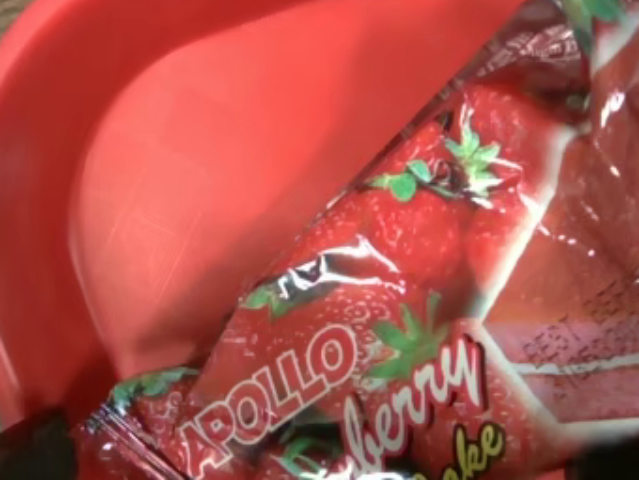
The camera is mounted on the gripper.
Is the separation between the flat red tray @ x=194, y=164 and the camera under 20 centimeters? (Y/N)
Y
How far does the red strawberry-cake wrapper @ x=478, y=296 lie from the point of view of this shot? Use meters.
Roughly 0.078 meters.
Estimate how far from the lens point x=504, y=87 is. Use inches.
Somewhere near 3.1 inches.
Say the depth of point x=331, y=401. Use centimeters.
The depth is 8.4 centimeters.
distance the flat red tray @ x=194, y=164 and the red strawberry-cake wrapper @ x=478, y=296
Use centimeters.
Straight line: 5.8 centimeters.
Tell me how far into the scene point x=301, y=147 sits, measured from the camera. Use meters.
Approximately 0.109 meters.
